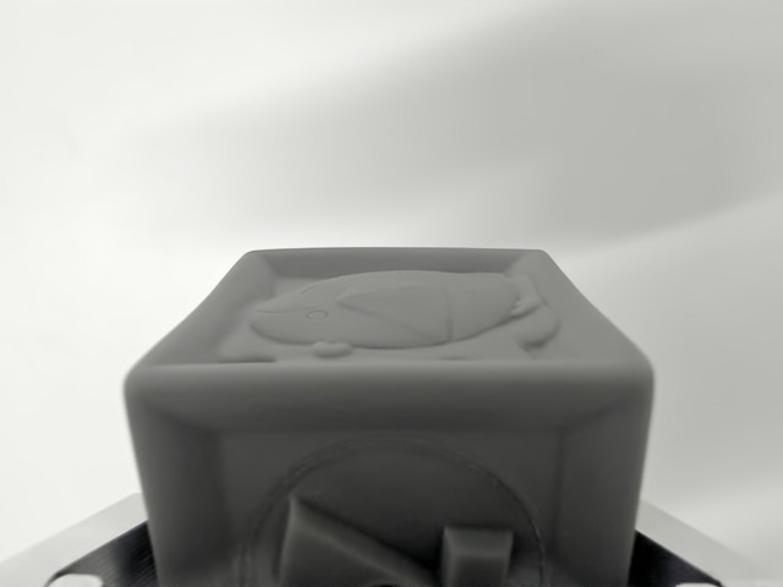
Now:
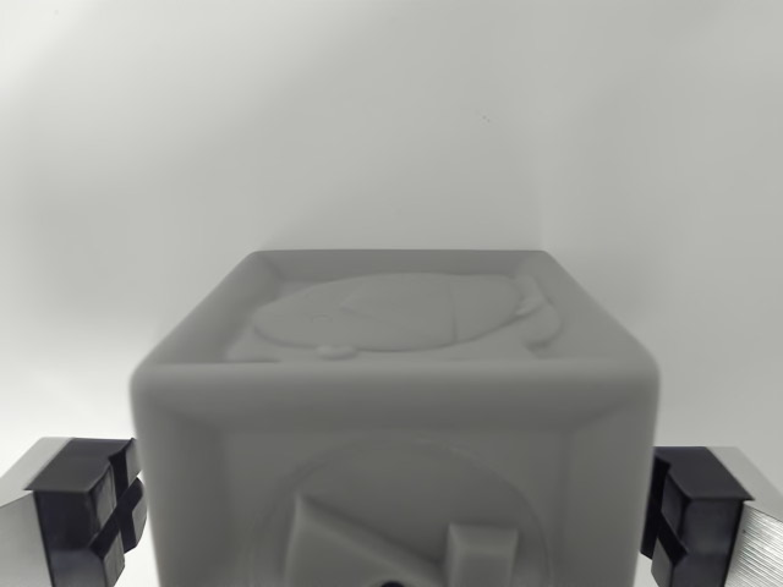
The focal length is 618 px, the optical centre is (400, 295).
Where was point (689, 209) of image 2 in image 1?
out of view
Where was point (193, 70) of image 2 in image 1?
out of view
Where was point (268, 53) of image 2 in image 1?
out of view
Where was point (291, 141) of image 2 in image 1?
out of view
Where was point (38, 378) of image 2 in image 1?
out of view
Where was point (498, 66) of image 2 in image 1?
out of view
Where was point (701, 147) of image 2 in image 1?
out of view
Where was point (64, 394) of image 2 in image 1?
out of view
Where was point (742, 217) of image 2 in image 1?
out of view
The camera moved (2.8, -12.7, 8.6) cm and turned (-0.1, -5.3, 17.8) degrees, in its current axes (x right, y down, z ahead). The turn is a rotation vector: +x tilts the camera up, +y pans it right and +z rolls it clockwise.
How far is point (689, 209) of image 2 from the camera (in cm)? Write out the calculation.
Same point in image 1: out of view, so can't triangulate
Estimated depth ≈ 10.9 cm
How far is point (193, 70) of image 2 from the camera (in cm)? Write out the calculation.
Same point in image 1: out of view, so can't triangulate
Estimated depth ≈ 10.4 cm
